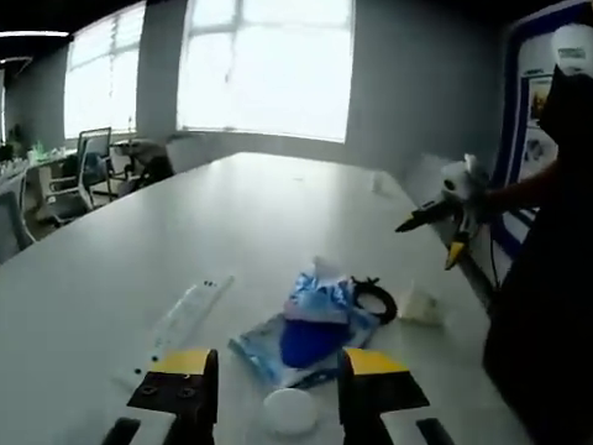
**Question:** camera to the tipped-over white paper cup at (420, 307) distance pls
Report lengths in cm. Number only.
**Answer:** 42.3

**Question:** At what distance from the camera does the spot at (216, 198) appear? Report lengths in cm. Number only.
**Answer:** 91.7

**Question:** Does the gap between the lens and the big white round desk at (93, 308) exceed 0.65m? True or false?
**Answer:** false

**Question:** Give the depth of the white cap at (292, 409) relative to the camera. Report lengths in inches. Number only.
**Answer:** 10.4

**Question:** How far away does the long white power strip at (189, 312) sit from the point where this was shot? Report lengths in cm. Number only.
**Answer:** 40.4

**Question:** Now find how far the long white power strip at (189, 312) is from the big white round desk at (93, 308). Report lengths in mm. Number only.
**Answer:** 200

